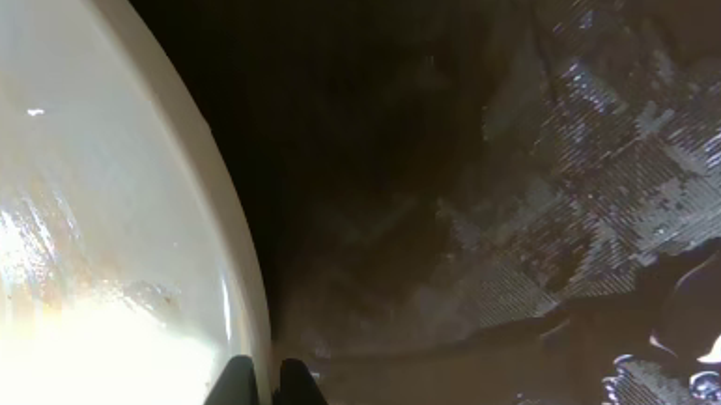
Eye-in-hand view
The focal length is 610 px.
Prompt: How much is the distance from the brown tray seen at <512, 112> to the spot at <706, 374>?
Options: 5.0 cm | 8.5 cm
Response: 5.0 cm

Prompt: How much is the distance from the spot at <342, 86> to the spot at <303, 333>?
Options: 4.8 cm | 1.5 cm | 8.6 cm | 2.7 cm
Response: 4.8 cm

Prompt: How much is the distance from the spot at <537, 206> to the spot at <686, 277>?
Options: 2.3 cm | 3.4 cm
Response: 2.3 cm

